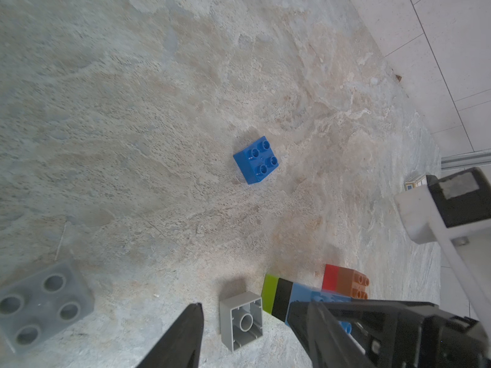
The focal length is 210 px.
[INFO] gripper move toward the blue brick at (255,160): Left 0.1cm, up 2.8cm and forward 11.9cm.
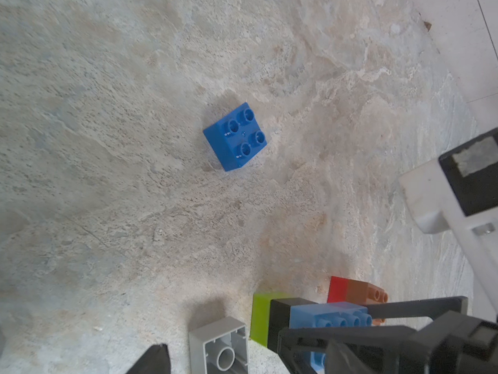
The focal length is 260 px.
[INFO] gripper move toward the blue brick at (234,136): Left 0.9cm, up 4.7cm and forward 11.0cm.
